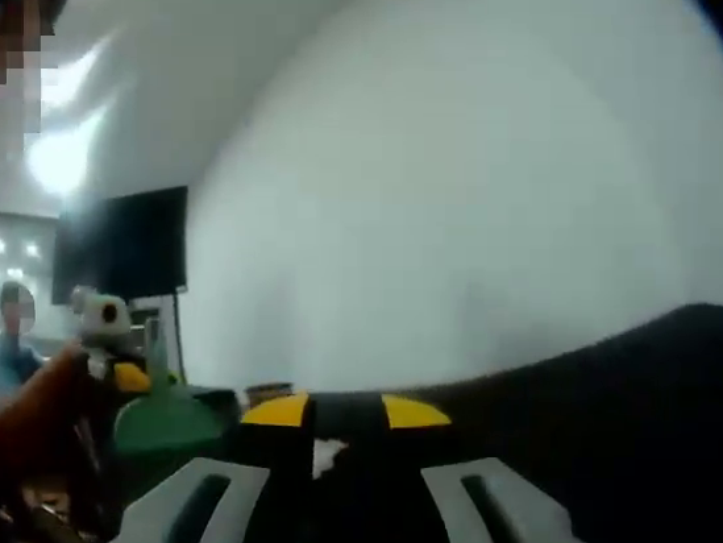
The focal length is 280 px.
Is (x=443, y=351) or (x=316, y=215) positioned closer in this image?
(x=443, y=351)

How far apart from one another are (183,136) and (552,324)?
2093 millimetres

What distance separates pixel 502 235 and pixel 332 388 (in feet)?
2.352

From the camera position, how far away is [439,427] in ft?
0.270

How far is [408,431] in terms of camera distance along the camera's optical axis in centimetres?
8.1

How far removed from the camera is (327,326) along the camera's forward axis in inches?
36.50

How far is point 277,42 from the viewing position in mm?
1029

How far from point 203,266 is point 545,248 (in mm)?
2013

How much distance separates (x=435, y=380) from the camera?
0.657 m

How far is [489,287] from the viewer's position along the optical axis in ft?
1.934

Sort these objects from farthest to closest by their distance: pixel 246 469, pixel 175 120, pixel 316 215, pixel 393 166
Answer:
pixel 175 120 → pixel 316 215 → pixel 393 166 → pixel 246 469

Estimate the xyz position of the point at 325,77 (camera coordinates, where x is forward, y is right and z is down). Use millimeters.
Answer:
(1008, -144, -863)

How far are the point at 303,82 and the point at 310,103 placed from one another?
0.627 feet

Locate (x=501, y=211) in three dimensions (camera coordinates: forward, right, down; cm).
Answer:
(57.6, 32.4, -13.7)

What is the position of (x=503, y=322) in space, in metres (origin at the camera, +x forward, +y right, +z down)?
(0.561, 0.321, 0.113)

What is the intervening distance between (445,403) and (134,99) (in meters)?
1.965

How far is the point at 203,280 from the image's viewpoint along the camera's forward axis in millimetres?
1785

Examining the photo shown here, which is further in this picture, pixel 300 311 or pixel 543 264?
pixel 300 311

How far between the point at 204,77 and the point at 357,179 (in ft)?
3.808

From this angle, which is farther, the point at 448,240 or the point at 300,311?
the point at 300,311

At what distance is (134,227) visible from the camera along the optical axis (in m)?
0.706

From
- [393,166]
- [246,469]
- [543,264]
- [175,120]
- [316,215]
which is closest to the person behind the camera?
[246,469]

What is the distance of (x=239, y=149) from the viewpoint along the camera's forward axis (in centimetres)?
150.1
